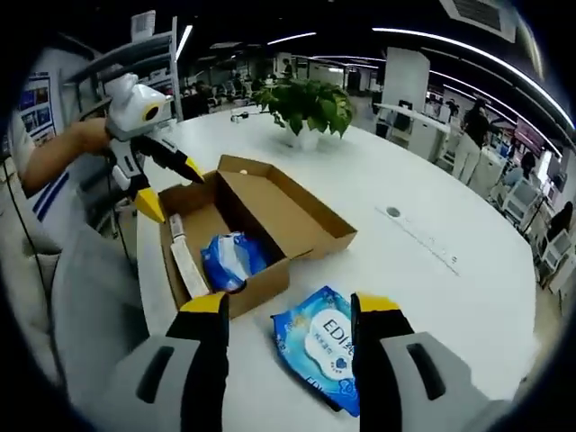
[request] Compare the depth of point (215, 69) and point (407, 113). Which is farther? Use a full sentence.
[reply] Of point (215, 69) and point (407, 113), the one with the larger depth is point (215, 69).
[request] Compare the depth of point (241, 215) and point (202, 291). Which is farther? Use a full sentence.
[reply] Of point (241, 215) and point (202, 291), the one with the larger depth is point (241, 215).
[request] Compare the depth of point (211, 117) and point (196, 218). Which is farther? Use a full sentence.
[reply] Of point (211, 117) and point (196, 218), the one with the larger depth is point (211, 117).
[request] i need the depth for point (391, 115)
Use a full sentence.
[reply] The estimated depth of point (391, 115) from the camera is 11.2 ft.
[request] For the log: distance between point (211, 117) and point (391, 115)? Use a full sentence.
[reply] Measured point to point, point (211, 117) and point (391, 115) are 12.7 ft apart.
